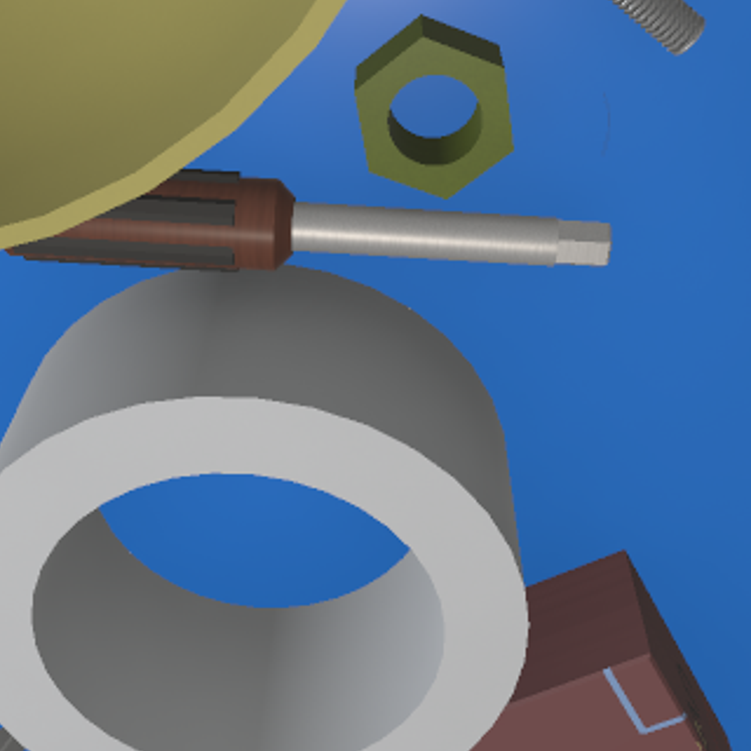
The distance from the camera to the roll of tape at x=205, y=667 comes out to twenty-six centimetres.
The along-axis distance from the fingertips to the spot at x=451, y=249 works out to nine centimetres.
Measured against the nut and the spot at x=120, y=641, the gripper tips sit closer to the nut.
